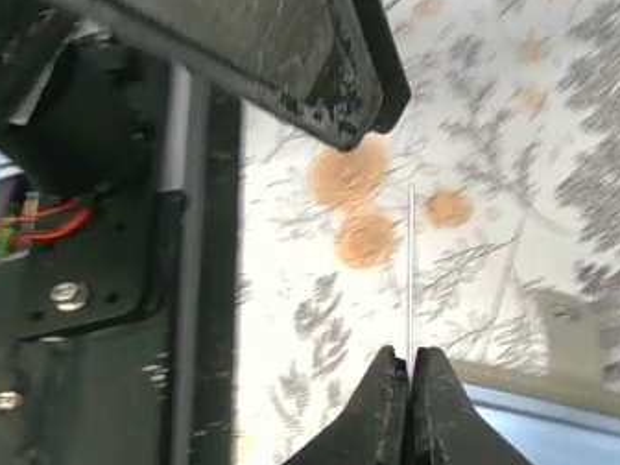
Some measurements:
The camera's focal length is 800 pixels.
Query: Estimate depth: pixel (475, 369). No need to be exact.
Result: Pixel (475, 369) sits about 0.30 meters away.
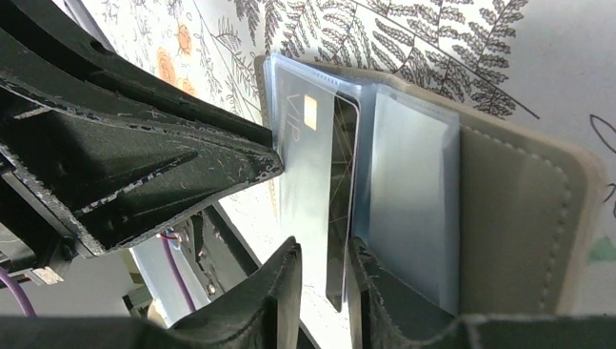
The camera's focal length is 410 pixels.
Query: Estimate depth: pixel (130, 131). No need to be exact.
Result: Pixel (130, 131) sits about 0.15 meters away.
